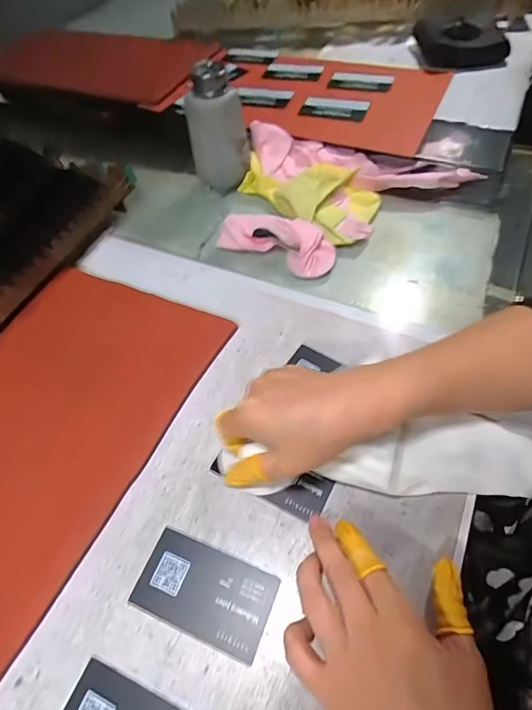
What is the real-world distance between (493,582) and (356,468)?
0.197m

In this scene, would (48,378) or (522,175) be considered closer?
(48,378)

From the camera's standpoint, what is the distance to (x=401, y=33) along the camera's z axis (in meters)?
0.702

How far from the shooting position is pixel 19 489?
1.196 feet

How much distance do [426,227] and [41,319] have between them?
408 millimetres

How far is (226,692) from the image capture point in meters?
0.245

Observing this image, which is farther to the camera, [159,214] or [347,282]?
[159,214]

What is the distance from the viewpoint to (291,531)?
0.293 m

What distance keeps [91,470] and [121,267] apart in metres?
0.215

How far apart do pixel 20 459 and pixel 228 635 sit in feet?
0.780

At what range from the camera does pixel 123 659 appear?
0.257 m

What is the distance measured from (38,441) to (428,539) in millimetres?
331

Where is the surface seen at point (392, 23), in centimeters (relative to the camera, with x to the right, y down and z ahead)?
(20.6, -53.9, 69.4)

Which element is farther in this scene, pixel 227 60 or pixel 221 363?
pixel 227 60

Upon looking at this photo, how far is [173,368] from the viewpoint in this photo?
403mm

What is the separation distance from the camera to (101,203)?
0.475 meters

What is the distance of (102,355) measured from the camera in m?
0.401

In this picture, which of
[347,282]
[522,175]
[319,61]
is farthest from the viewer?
[319,61]

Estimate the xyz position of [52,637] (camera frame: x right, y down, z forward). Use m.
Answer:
(-0.133, 0.176, 0.265)

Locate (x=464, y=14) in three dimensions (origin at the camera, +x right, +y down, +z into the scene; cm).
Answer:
(31.1, -53.4, 66.8)

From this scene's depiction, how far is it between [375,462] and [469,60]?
23.67 inches

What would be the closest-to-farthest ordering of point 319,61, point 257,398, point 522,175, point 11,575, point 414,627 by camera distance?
point 414,627 < point 257,398 < point 11,575 < point 522,175 < point 319,61

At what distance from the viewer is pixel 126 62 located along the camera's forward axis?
85.0 centimetres
